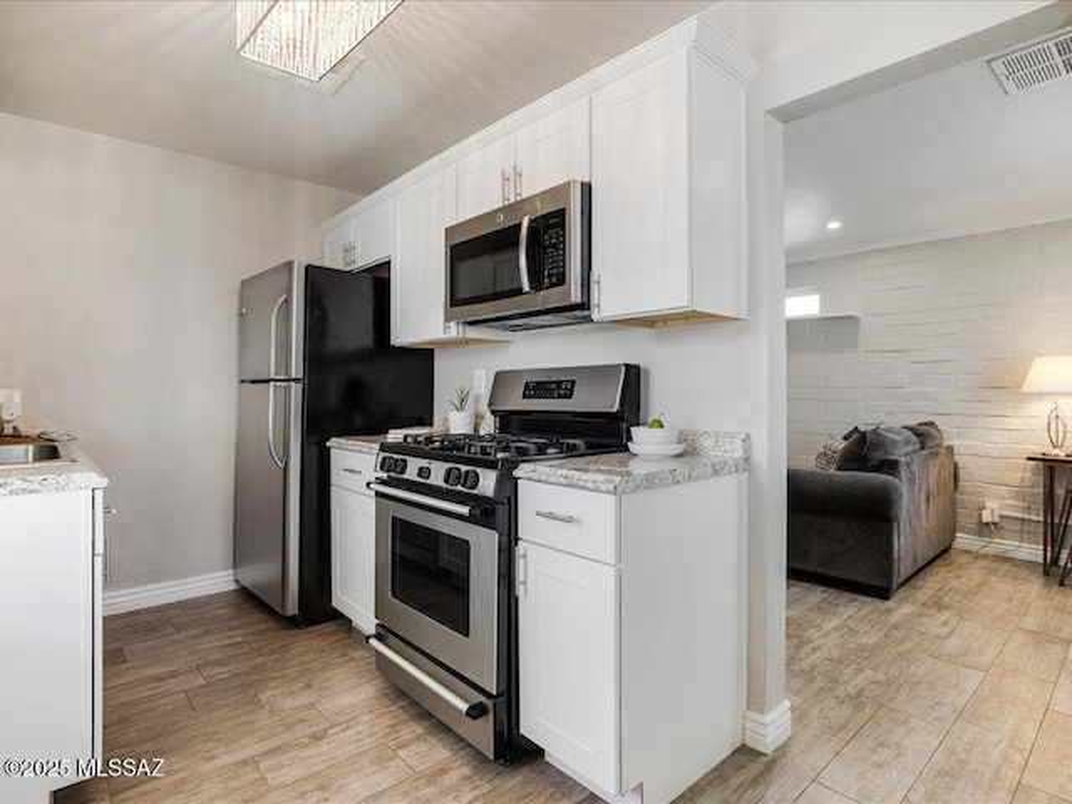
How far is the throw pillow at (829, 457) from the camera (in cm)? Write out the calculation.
Endpoints: (834, 439), (823, 470)
Physical span ≈ 21.7 cm
Apparent span = sqrt((834 - 823)^2 + (470 - 439)^2) = 33 px
Focal length ≈ 600 px
Distance = focal length * physical span / apparent span = 600 * 21.7 / 33 = 394.5 cm
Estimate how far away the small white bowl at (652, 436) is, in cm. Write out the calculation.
Endpoints: (630, 433), (681, 436)
Physical span ≈ 16.6 cm
Apparent span = sqrt((681 - 630)^2 + (436 - 433)^2) = 51 px
Distance = focal length * physical span / apparent span = 600 * 16.6 / 51 = 195.3 cm
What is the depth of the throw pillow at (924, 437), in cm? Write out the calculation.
Endpoints: (903, 428), (940, 428)
Physical span ≈ 25.2 cm
Apparent span = 940 - 903 = 37 px
Distance = focal length * physical span / apparent span = 600 * 25.2 / 37 = 408.6 cm
